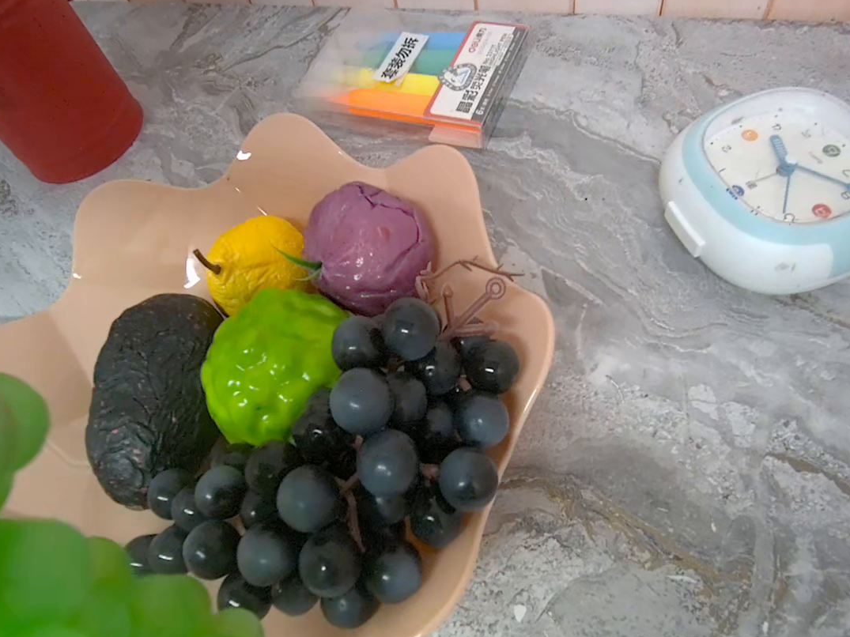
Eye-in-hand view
(1) To make the dark avocado's bounding box enclose the purple ball as well, do you extend it on the left or right side?
Solution: Right.
(2) If the picture were rotated 90 degrees to the left, would the dark avocado sit above or below the purple ball?
Solution: Below.
